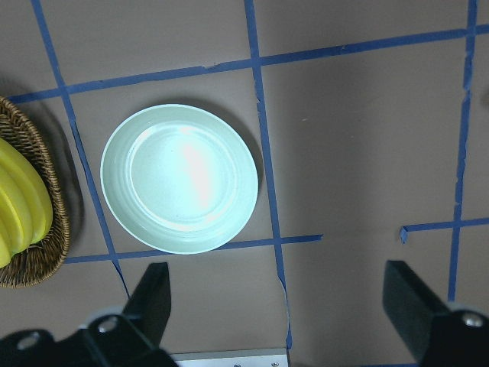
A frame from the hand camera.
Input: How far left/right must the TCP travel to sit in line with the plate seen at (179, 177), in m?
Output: 0.110 m to the left, more or less.
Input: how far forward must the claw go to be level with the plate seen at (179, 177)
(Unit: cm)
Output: 30.0 cm from the fingertips.
